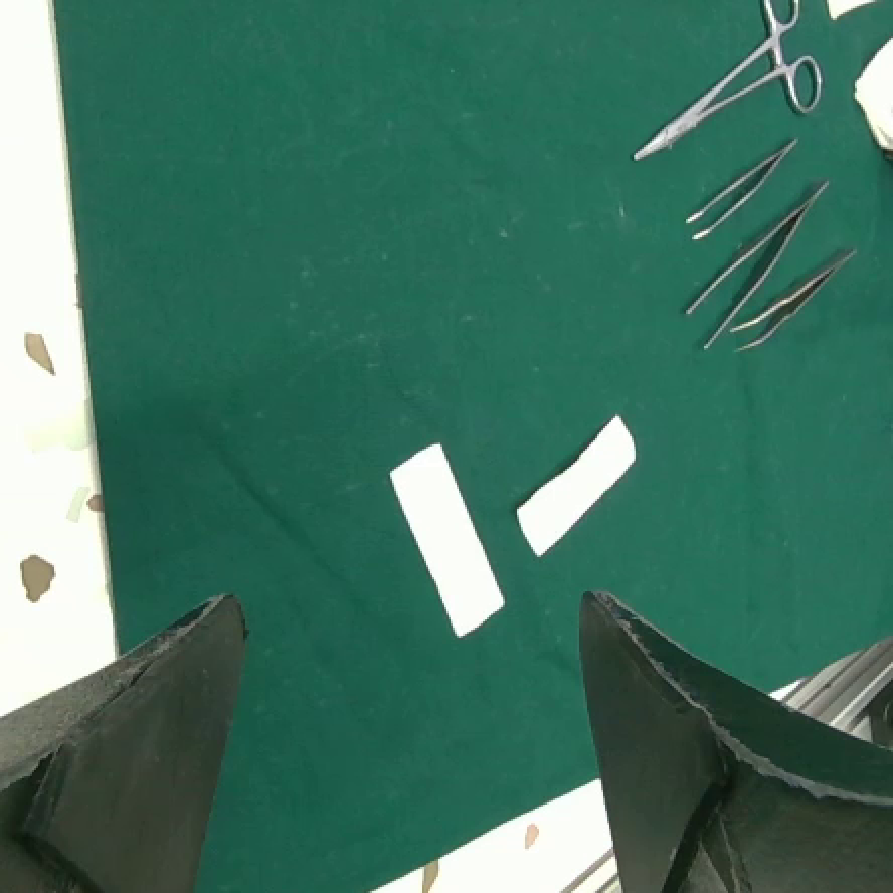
> Is the cloth @ column 373, row 230 positioned more than 0.04 metres off the gripper's forward line of sight?
no
> Considering only the image's vertical axis, to reach the scissors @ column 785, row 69, which way does the cloth @ column 373, row 230 need to move?
up
> Is the strip more than 0.06 metres distant from the gripper fingertips along a straight line?
yes
> Are the fingertips left or right of the scissors from this viewpoint?
left
> Camera-relative depth: does the cloth @ column 373, row 230 move closer or farther to get to the scissors?
farther
